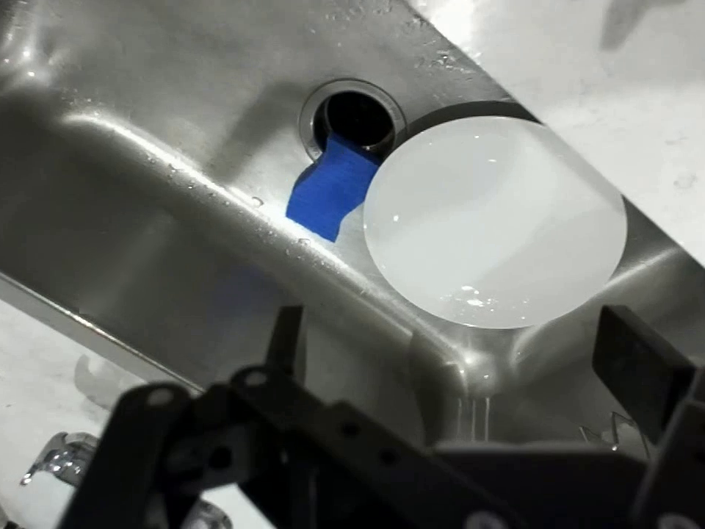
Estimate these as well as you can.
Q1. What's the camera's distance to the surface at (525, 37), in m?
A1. Approximately 0.249 m.

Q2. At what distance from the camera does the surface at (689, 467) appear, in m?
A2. That's 0.083 m.

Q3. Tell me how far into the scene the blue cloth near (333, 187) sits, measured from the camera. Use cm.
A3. It's roughly 59.5 cm from the lens.

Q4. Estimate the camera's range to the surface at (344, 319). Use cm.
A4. Approximately 67.0 cm.

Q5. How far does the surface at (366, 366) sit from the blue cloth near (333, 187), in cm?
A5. About 22.5 cm.

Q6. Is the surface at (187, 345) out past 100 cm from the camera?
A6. no

